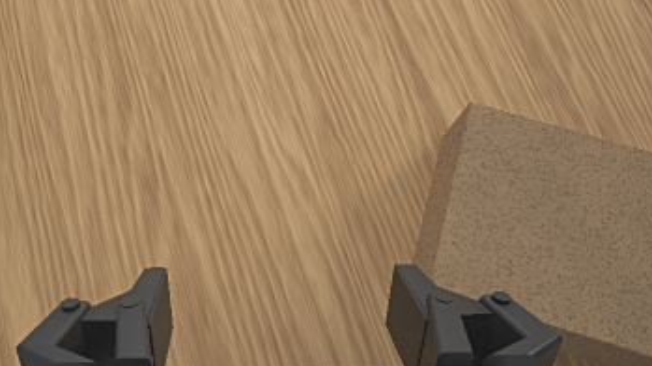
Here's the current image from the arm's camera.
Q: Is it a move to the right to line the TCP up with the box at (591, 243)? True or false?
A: true
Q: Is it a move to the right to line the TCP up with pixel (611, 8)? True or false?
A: true
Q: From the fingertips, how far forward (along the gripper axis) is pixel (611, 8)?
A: 4.9 inches
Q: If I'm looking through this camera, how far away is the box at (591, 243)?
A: 6.4 inches
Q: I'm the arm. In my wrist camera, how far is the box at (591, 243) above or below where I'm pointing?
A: 0.3 inches up
